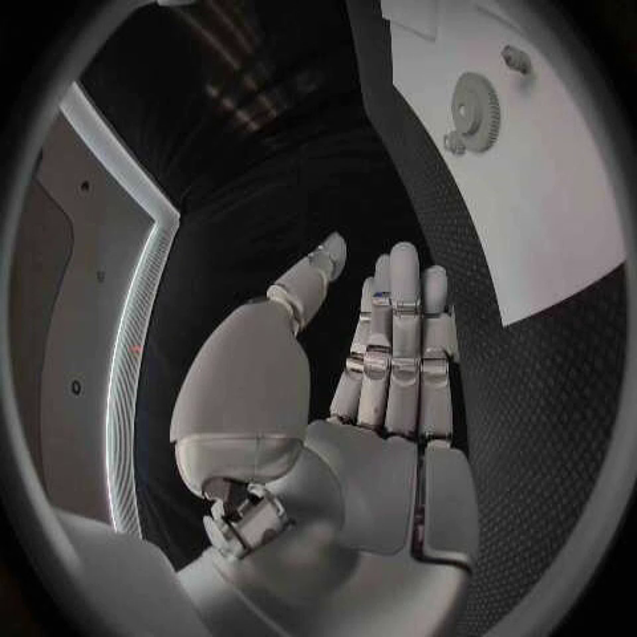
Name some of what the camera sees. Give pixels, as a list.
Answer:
- short stud (515, 60)

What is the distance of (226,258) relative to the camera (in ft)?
3.50

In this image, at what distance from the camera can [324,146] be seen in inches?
42.02

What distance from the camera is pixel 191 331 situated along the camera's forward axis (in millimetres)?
1022

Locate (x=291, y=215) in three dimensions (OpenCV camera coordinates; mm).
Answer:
(-177, -502, 1013)

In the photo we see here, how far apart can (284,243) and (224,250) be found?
1.503ft

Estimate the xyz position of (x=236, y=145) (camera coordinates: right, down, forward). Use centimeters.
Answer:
(-63.5, -105.7, 102.9)

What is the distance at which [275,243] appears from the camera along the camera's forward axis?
100.1 centimetres

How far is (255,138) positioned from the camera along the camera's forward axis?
103.6cm

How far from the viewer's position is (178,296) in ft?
3.63

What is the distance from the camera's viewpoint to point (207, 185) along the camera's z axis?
120.9 centimetres

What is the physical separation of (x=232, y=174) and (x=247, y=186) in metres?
0.25

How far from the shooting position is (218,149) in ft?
3.28

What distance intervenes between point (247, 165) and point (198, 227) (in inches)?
22.77

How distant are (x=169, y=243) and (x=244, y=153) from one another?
88.9cm
